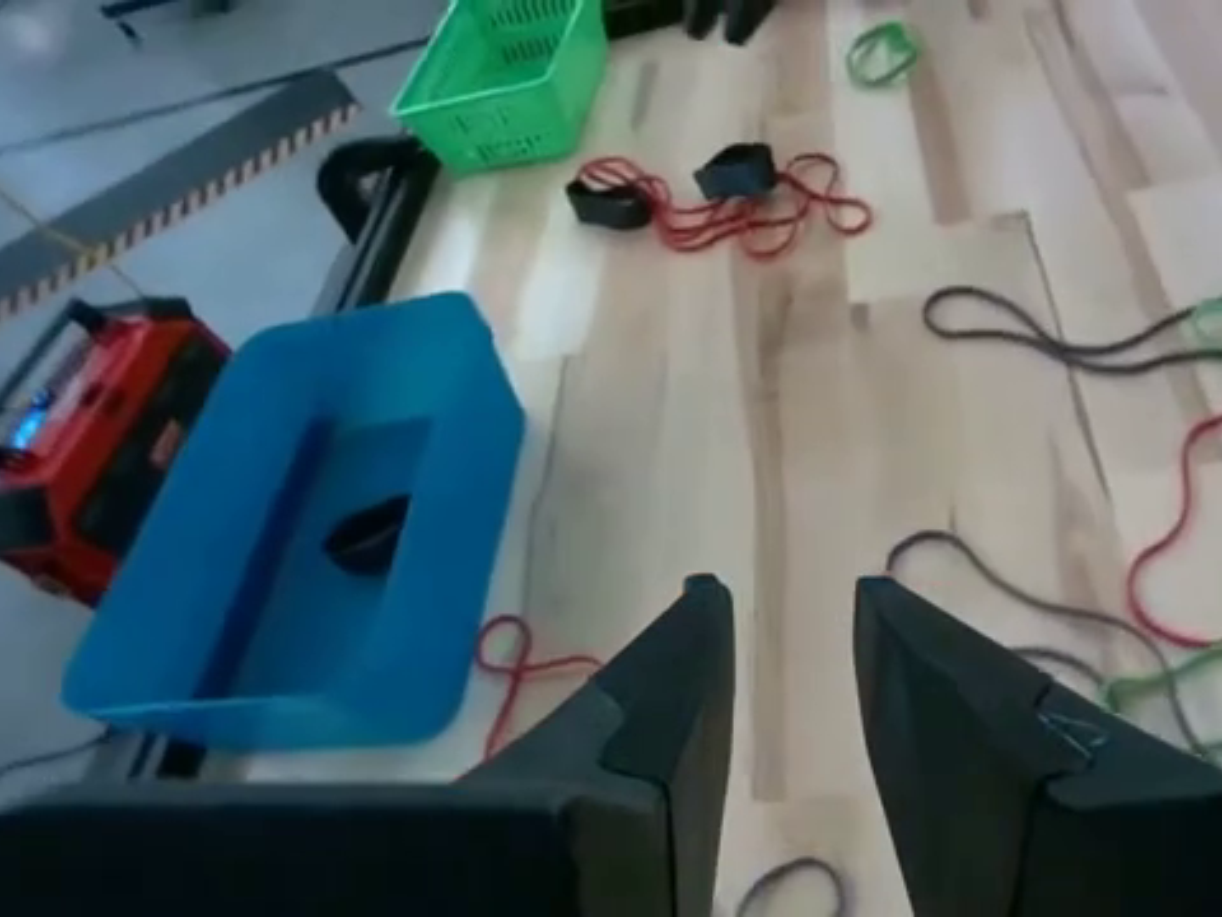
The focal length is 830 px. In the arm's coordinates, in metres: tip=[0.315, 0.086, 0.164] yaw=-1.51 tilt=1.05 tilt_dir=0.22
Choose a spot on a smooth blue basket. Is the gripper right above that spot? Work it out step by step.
Smooth blue basket: pixel (258, 650)
Where the gripper would land: (925, 890)
Gap right in the picture ≈ -0.265 m
Gap up in the picture ≈ 0.107 m
Picture right, in the arm's axes = (cos(yaw), sin(yaw)) = (cos(-1.51), sin(-1.51)) = (0.061, -0.998)
Picture up, in the arm's axes = (-sin(yaw), cos(yaw)) = (0.998, 0.061)
Move = gap right * picture right + gap up * picture up = -0.265 * (0.061, -0.998) + 0.107 * (0.998, 0.061) = (0.091, 0.271) m
Target = tip + move = (0.315, 0.086) + (0.091, 0.271) = (0.406, 0.357) m
Distance to move = sqrt(0.091^2 + 0.271^2) = 0.286 m
Lined up (within 0.02 m)? 0.286 >= 0.02, so no
